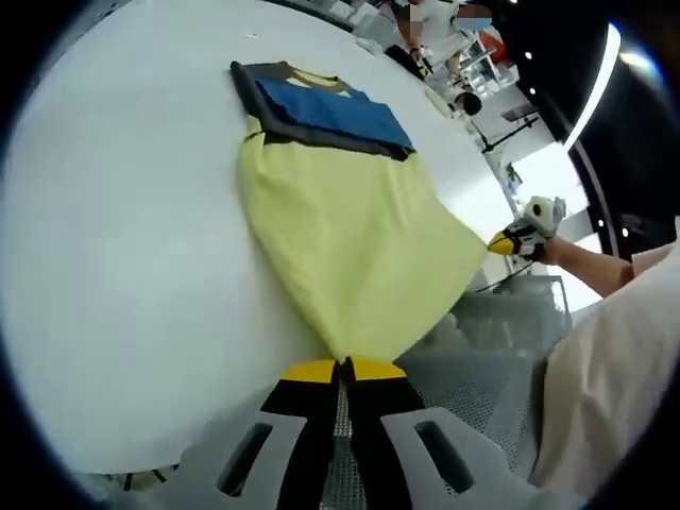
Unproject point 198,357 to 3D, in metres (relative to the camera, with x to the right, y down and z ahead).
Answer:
(-0.096, 0.068, 0.114)

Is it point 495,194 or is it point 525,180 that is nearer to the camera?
point 495,194

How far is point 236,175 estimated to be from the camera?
0.172 metres

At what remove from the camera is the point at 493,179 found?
1321mm

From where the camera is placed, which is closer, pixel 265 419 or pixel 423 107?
pixel 265 419

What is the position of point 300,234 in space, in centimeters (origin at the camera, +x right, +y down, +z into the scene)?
(-3.7, -1.7, 18.8)

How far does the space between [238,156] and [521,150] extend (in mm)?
5967

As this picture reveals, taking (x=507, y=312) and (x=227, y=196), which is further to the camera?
(x=507, y=312)

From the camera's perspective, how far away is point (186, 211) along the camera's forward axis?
5.41 inches

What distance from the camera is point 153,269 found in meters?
0.112

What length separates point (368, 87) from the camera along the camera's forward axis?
0.438m

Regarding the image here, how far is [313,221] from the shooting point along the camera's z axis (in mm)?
199

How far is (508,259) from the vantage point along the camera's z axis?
109.9 centimetres

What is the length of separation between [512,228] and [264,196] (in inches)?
17.16

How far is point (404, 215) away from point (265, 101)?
231 millimetres

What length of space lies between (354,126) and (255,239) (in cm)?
23.9

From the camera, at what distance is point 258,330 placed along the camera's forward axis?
147mm
